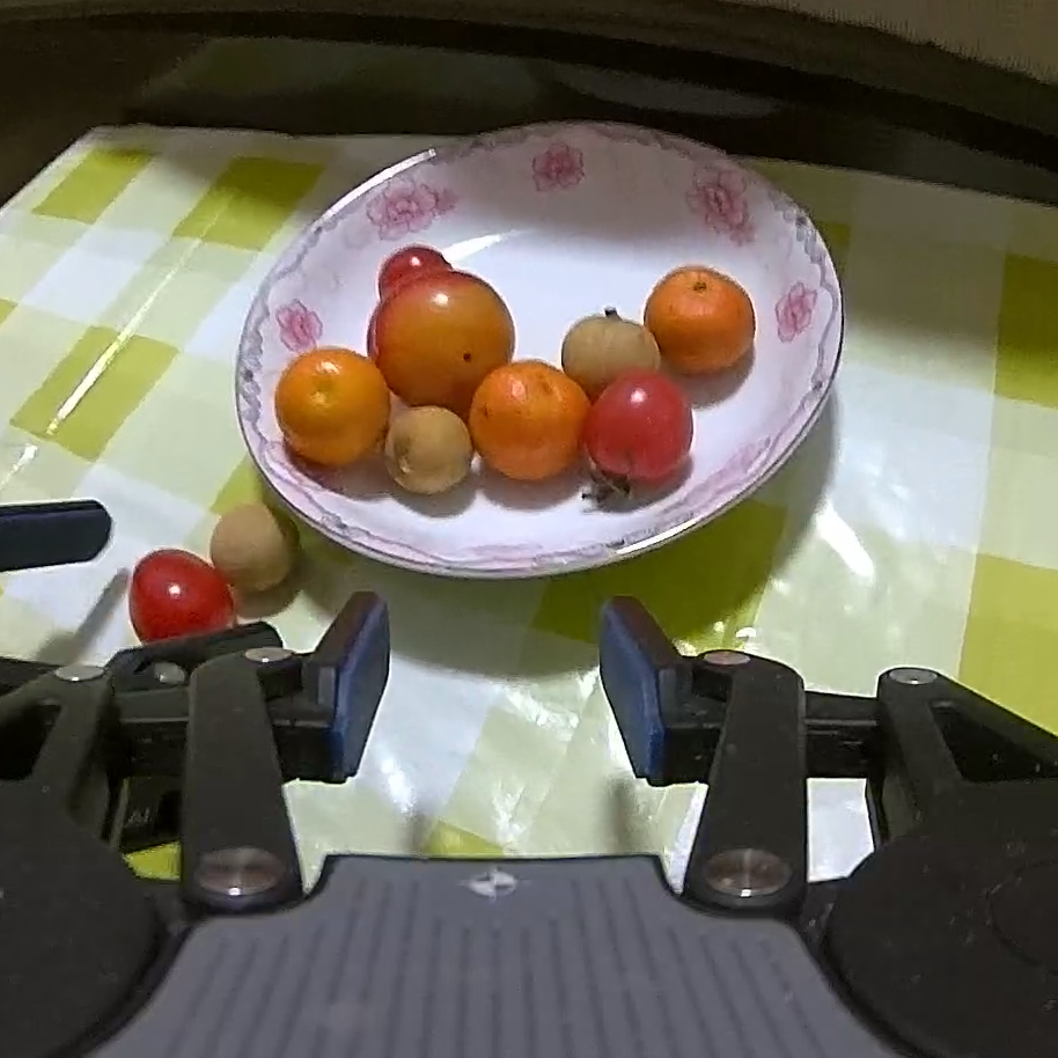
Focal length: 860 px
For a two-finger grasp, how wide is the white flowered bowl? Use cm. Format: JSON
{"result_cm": 18}
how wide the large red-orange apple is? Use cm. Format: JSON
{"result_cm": 4}
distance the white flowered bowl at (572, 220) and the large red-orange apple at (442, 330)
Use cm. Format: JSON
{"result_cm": 9}
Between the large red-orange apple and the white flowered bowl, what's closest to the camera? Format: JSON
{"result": "large red-orange apple"}
